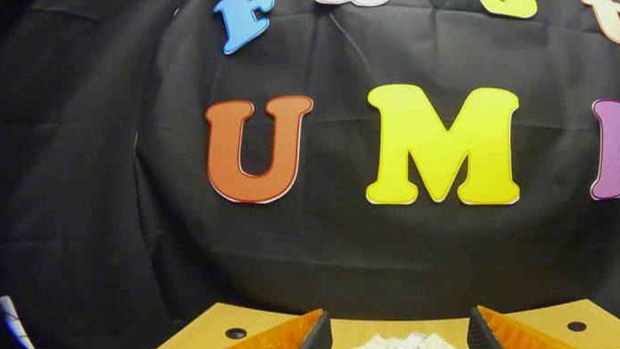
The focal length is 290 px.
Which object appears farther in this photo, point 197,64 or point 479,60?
point 197,64

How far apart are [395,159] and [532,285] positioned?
49.7 cm

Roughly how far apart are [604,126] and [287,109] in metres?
0.804

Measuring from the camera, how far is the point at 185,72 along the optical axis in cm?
82.7

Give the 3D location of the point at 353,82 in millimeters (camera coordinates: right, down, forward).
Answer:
(92, -249, 653)

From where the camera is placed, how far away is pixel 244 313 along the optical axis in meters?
0.716

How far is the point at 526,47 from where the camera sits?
0.514 metres

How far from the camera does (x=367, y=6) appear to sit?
0.670 meters

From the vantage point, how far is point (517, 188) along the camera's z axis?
49.9 cm

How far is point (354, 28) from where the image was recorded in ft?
2.195

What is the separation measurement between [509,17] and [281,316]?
43.83 inches

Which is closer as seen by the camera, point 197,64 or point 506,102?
point 506,102

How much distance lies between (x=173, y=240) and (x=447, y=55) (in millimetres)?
975

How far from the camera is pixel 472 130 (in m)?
0.540

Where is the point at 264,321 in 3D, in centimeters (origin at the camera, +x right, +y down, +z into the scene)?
(-15.0, 42.2, 66.6)

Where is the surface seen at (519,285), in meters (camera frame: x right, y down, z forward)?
(0.485, 0.310, 0.509)

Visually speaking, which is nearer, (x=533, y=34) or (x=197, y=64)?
(x=533, y=34)

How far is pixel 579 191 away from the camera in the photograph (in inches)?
17.54

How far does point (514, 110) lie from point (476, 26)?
0.938ft

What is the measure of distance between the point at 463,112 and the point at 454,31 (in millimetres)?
266

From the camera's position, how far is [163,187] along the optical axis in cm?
79.5
